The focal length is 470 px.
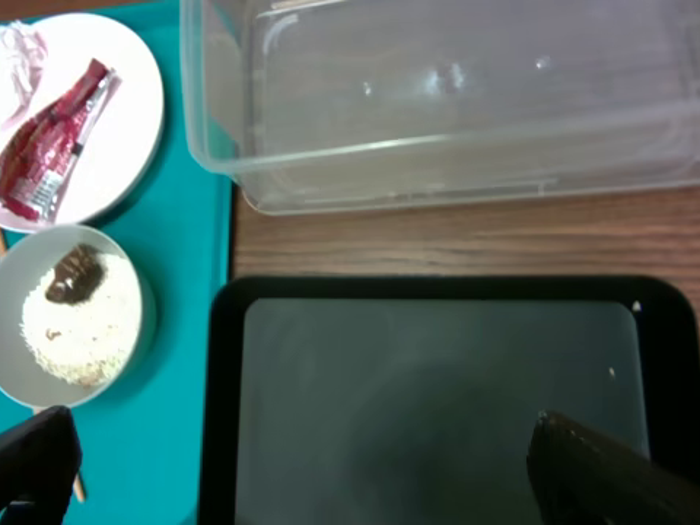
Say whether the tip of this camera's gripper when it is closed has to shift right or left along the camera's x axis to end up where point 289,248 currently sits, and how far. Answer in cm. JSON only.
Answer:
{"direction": "left", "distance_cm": 3.3}

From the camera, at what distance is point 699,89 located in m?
0.328

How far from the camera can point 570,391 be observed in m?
0.301

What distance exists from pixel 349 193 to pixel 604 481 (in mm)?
273

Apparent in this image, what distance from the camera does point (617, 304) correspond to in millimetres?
309

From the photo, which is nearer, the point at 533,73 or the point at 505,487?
the point at 505,487

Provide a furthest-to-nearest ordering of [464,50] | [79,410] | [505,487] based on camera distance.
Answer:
[464,50], [79,410], [505,487]

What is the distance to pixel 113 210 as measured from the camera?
35.0cm

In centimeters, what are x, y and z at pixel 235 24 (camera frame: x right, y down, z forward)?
(-8.3, -17.4, 33.6)

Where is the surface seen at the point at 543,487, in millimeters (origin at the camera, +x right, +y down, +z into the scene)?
(37, 43, 94)

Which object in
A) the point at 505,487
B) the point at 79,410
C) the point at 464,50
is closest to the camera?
the point at 505,487

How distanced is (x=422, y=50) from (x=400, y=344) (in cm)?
21.4

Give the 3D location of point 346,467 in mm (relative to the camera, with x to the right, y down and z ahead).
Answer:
(-3, 130, 302)

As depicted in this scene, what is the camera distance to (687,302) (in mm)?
266

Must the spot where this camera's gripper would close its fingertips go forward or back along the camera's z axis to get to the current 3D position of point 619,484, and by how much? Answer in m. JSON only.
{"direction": "back", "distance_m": 0.021}

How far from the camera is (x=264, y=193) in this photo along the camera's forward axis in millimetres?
335

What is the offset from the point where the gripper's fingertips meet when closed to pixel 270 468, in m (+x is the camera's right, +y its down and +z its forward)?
(-0.042, 0.100, 0.211)

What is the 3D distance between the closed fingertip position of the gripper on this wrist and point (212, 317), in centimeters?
20.6

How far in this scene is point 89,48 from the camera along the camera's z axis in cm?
36.3

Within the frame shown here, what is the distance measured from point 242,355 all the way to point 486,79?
0.258 m

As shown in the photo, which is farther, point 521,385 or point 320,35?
point 320,35

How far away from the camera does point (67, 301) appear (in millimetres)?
310

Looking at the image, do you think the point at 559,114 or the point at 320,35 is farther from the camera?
the point at 320,35

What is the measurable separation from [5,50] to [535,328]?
43.8 cm

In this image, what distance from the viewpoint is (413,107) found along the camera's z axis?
0.345 meters

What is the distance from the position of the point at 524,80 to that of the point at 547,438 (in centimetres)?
30.6

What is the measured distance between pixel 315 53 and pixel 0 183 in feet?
0.835
